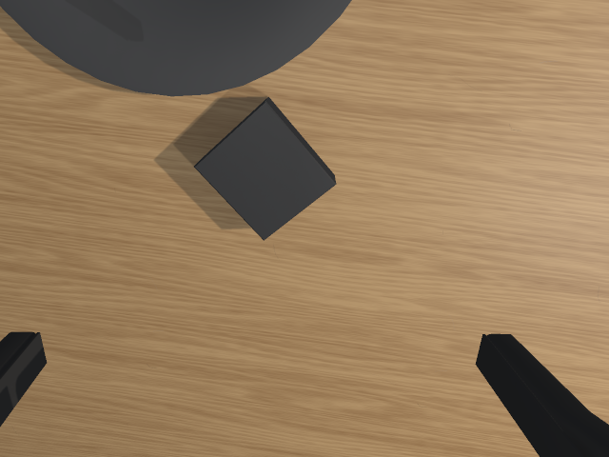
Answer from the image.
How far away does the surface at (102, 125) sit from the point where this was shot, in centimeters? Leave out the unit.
26.2
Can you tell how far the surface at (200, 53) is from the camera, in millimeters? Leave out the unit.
235
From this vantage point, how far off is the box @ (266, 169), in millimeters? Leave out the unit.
250
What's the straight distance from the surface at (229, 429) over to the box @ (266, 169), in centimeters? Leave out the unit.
24.9
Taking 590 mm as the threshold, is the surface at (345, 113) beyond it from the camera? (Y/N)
N
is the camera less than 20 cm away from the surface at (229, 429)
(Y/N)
N
